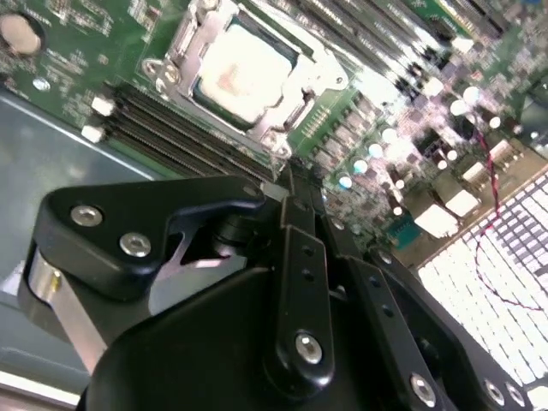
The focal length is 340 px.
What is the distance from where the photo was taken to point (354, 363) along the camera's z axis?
0.072m

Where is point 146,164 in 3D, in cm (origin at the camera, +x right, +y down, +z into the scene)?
(-8.5, -2.7, 23.1)

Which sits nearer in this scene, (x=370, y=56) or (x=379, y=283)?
(x=379, y=283)

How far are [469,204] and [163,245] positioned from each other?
198mm

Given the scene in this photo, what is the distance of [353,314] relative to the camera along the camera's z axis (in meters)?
0.086

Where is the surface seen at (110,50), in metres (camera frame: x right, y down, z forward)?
(-0.092, -0.087, 0.192)

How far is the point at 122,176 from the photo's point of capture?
217 mm

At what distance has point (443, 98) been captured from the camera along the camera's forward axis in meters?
0.200

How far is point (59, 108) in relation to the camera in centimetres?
21.2

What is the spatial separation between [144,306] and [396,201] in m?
0.203

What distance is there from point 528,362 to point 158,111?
0.232 m

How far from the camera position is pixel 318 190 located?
14.5cm

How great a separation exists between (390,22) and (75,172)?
0.193 m

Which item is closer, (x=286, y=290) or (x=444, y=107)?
(x=286, y=290)

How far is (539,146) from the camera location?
189mm

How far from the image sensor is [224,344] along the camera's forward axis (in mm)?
63

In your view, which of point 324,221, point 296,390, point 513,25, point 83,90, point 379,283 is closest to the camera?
point 296,390

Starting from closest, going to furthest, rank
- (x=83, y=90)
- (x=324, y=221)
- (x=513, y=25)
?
(x=324, y=221) < (x=513, y=25) < (x=83, y=90)

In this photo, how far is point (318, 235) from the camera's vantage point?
118 millimetres

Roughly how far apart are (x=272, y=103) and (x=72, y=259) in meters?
0.154

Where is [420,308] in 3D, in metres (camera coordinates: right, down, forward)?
(0.043, 0.031, 0.099)

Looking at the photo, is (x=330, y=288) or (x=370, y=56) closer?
(x=330, y=288)

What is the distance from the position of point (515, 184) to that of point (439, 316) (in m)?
0.144
